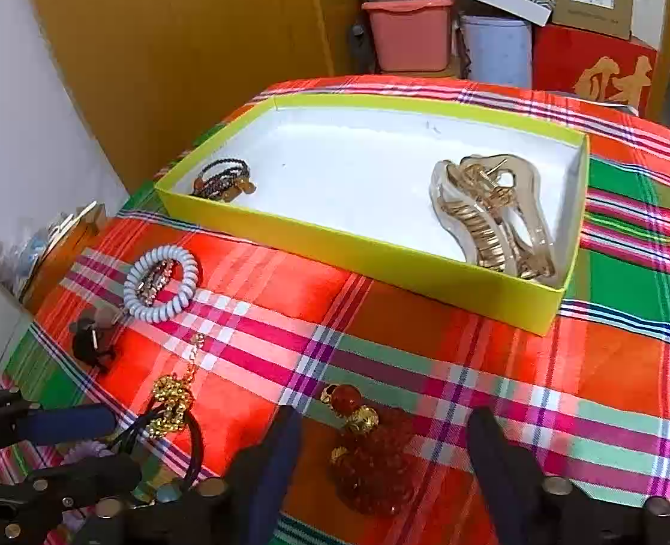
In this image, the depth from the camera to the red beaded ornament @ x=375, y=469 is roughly 0.11 metres.
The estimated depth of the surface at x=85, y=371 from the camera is 0.20 metres.
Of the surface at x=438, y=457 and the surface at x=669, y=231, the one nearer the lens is the surface at x=438, y=457.
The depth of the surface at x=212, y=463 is 0.14 metres.
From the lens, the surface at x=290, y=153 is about 0.30 metres away.
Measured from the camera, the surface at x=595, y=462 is 0.10 metres away.
